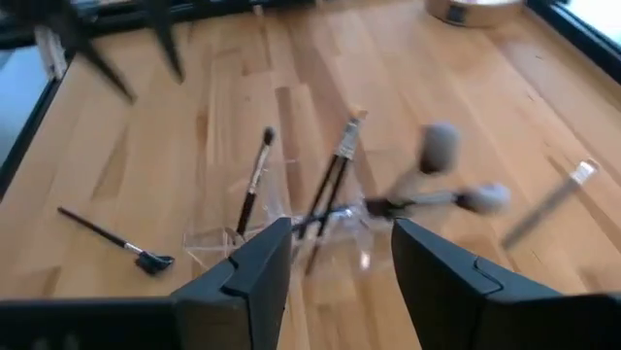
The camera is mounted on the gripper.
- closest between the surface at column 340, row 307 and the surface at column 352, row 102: The surface at column 340, row 307
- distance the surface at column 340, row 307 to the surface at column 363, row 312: 1.9 cm
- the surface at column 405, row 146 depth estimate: 34.3 cm
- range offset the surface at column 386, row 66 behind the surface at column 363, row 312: 17.5 cm
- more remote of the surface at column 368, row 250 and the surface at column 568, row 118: The surface at column 568, row 118
